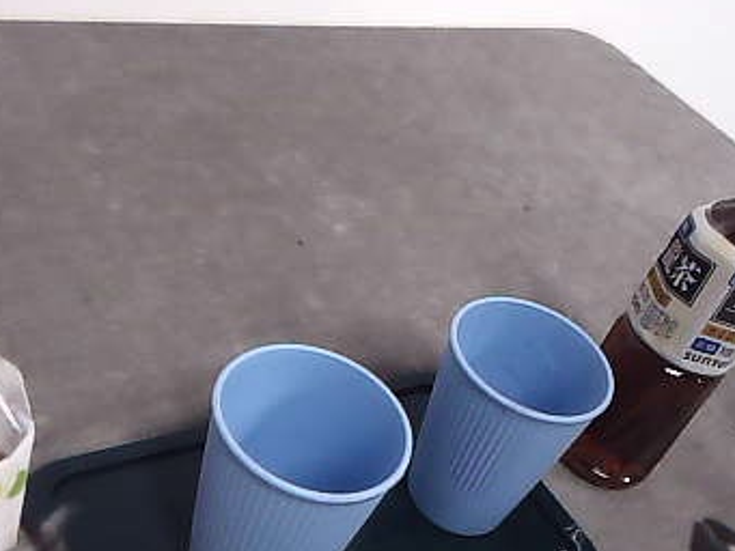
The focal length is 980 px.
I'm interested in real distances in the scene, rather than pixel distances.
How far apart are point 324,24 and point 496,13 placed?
0.227 metres

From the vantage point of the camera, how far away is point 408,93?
897mm

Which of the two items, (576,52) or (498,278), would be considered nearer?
(498,278)

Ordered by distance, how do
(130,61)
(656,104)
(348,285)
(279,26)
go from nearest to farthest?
(348,285)
(130,61)
(279,26)
(656,104)

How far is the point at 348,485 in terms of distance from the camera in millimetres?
424

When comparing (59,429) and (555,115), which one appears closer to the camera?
(59,429)

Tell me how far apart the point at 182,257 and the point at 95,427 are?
155mm

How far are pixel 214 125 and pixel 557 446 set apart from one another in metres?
0.405

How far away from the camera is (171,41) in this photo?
0.823 meters

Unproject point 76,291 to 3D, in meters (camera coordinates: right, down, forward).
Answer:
(-0.167, 0.010, 0.565)

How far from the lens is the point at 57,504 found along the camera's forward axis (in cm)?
44.7

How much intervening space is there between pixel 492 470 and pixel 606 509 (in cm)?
13.3

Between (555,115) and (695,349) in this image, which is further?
(555,115)

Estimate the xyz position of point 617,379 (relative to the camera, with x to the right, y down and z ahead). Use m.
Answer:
(0.139, 0.058, 0.542)

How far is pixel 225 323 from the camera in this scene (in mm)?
584

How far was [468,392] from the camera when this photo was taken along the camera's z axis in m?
0.448

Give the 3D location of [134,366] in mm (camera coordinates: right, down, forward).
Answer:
(-127, 50, 534)

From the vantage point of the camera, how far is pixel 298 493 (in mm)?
352

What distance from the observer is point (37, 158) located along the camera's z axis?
0.647 metres

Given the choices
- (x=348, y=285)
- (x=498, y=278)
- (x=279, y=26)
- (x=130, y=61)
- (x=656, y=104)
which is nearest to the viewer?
(x=348, y=285)

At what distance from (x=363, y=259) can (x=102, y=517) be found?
0.943ft

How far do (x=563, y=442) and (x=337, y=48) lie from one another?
0.560 meters

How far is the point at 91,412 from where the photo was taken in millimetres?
500
